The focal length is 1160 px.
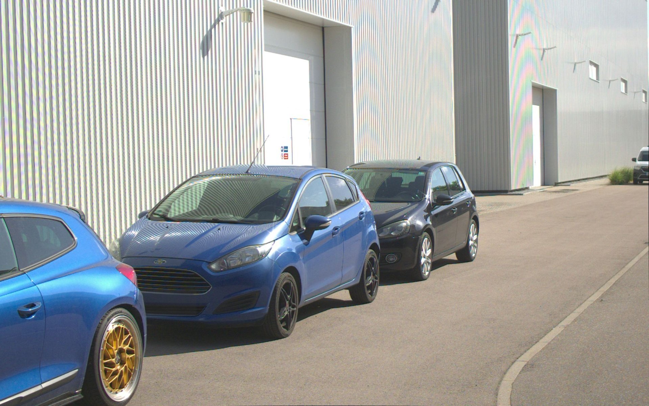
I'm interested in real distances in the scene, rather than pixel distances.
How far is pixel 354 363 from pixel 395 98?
64.6 ft

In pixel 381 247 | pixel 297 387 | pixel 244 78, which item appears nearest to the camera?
pixel 297 387

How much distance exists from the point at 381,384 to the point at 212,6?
1183cm

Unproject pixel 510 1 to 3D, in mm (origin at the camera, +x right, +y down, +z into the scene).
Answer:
(6948, -7203, 42679)

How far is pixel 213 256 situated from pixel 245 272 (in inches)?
12.1

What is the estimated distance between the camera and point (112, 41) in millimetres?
16128

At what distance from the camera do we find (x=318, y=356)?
9305mm

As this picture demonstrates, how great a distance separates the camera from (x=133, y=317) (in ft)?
23.7

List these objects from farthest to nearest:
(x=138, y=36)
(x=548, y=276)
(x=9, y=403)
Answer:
(x=138, y=36), (x=548, y=276), (x=9, y=403)

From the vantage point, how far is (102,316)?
6975 mm

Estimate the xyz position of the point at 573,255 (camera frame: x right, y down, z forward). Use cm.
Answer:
(398, 89, 1835)

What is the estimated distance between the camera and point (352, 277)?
11378mm

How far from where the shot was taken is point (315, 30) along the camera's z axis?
25.2 metres

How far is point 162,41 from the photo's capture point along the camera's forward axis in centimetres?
1746

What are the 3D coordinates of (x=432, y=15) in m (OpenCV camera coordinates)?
(3.00, -4.98, 31.58)

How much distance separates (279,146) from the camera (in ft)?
76.2

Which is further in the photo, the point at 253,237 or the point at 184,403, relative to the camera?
the point at 253,237

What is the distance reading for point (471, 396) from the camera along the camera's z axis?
7.70 m

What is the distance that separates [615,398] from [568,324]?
3755mm

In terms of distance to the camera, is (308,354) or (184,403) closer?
(184,403)

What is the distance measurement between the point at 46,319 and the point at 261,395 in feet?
6.53

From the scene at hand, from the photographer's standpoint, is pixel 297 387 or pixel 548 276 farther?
pixel 548 276

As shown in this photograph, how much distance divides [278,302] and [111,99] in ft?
24.0
